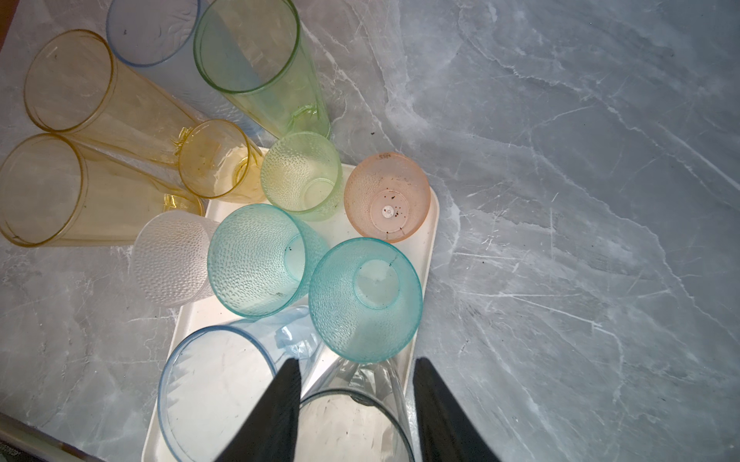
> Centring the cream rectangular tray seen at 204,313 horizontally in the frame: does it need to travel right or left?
Right
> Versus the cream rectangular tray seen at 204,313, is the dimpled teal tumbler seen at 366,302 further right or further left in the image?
Right
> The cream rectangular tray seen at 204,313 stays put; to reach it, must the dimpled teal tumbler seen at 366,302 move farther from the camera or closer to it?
Farther
